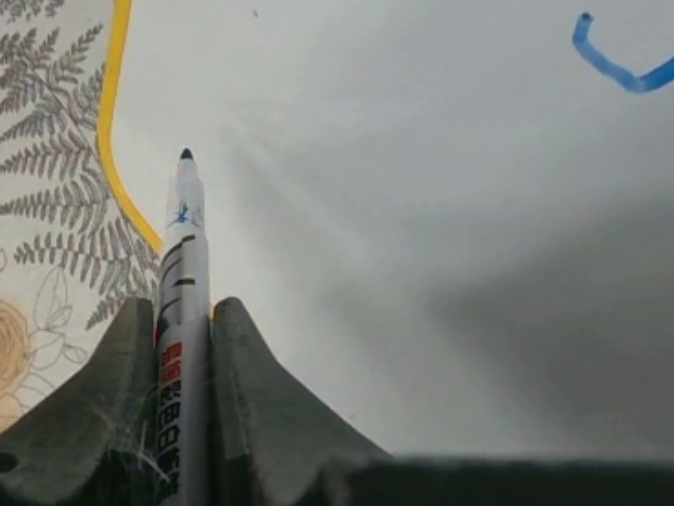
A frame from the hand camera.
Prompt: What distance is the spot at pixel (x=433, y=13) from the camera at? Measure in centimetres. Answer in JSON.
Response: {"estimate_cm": 14.9}

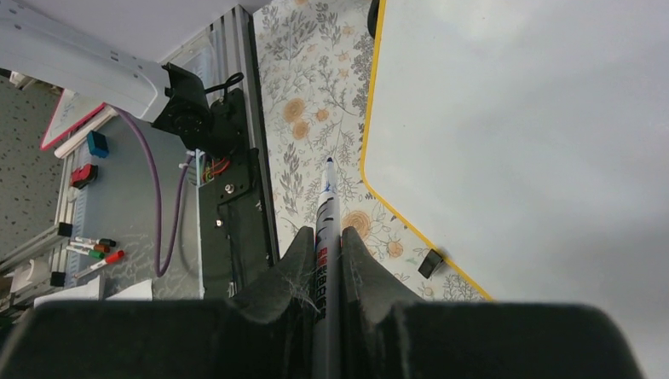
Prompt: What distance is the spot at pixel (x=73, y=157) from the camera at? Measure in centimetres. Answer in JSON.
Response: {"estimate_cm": 86.7}

